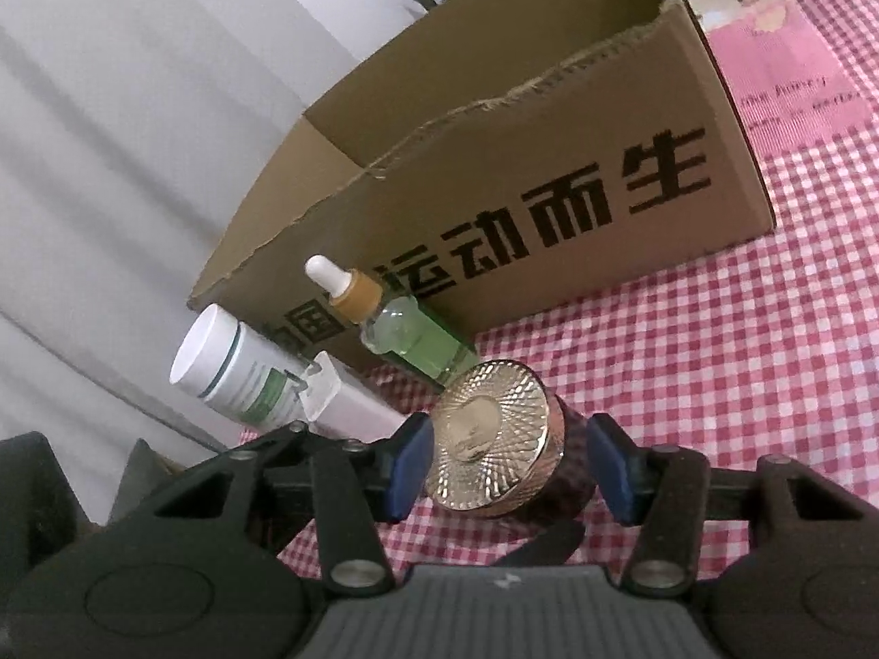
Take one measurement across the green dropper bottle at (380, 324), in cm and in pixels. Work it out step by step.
Physical span: about 3.1 cm
Edge pixels: (364, 345), (408, 293)
Span in the image = sqrt((408 - 364)^2 + (345 - 293)^2) = 68 px
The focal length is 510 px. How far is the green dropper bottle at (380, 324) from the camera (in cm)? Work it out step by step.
Depth = focal length * physical span / span in the image = 510 * 3.1 / 68 = 23.2 cm
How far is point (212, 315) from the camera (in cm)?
24.7
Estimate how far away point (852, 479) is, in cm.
12.4
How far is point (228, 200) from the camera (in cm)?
125.7
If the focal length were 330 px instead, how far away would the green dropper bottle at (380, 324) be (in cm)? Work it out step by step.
Depth = focal length * physical span / span in the image = 330 * 3.1 / 68 = 15.0 cm
